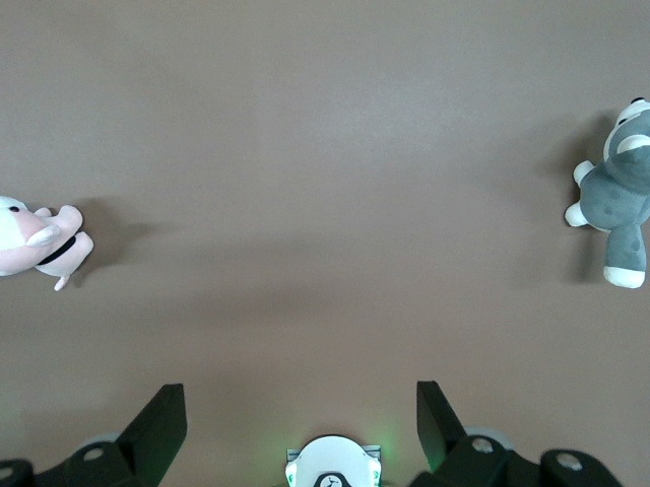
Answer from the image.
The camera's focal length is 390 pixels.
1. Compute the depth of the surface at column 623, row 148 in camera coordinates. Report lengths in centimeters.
54.1 cm
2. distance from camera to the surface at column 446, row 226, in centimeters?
68.9 cm
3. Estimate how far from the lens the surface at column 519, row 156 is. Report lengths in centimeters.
66.5 cm
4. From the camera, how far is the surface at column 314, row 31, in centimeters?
63.1 cm
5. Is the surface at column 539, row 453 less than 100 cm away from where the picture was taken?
Yes
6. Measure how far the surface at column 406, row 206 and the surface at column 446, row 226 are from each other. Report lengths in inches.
3.1 in
